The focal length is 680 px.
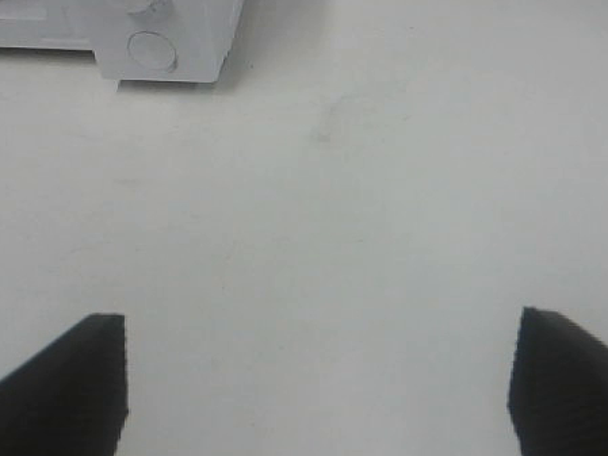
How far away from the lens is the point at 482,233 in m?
0.448

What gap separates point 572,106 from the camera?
1.703ft

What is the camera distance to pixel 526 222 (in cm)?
45.2

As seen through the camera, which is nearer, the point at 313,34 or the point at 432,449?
the point at 432,449

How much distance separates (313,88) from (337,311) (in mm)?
209

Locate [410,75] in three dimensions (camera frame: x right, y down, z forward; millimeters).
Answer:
(88, -126, 548)

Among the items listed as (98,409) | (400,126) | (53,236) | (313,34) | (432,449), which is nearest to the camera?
(98,409)

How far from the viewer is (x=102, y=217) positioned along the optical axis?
46.9cm

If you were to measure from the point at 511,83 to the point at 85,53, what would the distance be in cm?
35.8

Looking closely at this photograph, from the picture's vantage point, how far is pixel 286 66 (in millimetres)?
561

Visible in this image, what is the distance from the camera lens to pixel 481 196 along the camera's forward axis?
0.467 m

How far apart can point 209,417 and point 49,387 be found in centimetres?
30.0

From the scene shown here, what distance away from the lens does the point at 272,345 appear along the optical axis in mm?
404

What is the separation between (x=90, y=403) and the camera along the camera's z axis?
10.4 cm

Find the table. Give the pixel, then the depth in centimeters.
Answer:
(428, 131), 50.7 centimeters

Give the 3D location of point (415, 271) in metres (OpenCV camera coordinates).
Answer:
(0.071, 0.027, 0.431)

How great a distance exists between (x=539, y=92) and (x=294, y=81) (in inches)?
7.74

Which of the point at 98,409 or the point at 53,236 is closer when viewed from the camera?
the point at 98,409
